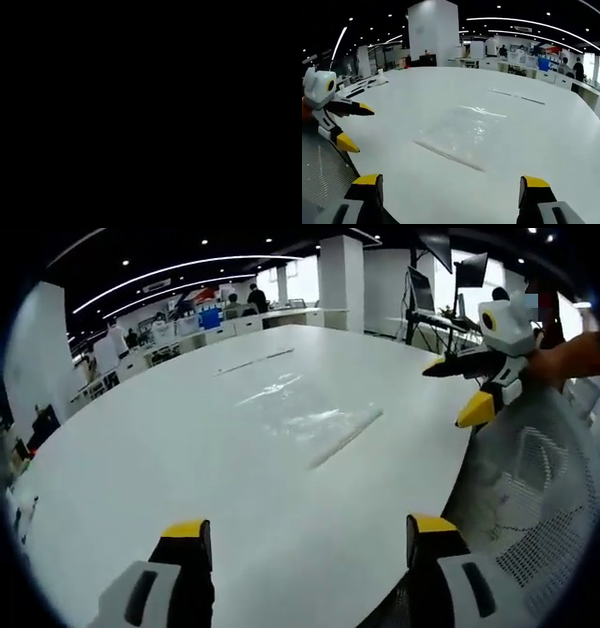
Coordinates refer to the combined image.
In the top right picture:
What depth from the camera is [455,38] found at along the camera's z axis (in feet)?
8.884

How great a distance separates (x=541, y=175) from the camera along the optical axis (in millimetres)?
162

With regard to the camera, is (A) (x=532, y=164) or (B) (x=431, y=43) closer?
(A) (x=532, y=164)

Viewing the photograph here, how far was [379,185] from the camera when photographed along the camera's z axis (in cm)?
7.9

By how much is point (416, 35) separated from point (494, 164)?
3.227 metres

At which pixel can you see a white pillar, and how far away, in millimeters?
[432,32], 2302 millimeters

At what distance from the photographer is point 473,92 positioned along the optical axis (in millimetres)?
547

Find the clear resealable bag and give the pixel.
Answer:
[461, 134]

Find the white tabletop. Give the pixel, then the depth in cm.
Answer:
(543,149), 22.0 cm

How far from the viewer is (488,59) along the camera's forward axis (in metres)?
2.236

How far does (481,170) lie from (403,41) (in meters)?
3.897

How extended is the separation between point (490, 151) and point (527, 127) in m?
0.158

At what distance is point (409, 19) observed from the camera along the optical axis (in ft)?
8.110

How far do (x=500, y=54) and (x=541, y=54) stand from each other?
2.207 meters

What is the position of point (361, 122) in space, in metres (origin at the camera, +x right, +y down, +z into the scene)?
(-0.315, 0.035, 0.350)

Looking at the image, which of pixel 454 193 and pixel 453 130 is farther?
pixel 453 130

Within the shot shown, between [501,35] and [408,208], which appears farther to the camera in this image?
[501,35]

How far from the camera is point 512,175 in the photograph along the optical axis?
0.178 meters

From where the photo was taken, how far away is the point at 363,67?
14.666 ft

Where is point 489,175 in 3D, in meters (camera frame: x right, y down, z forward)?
(0.067, 0.109, 0.186)
